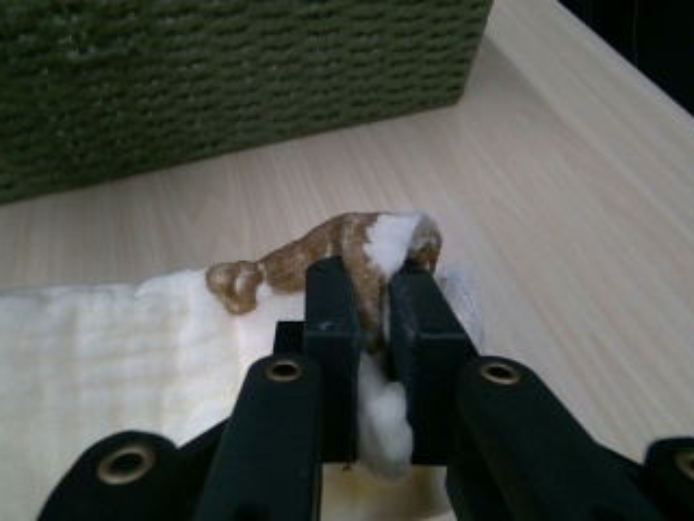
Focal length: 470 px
> Estimate the distance that separates point (204, 224) and point (246, 181). In cm, please.
4.2 centimetres
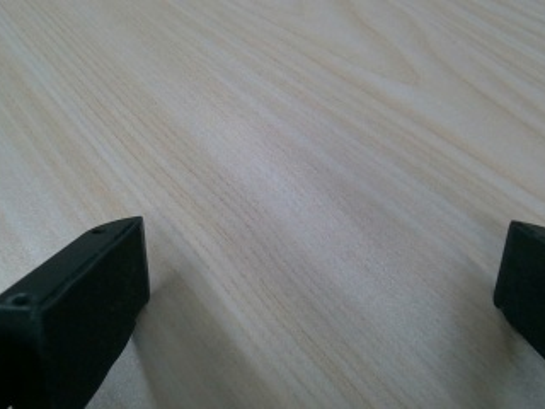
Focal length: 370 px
> Estimate the distance that separates point (152, 155) and point (261, 336). In cm, please.
6.6 centimetres
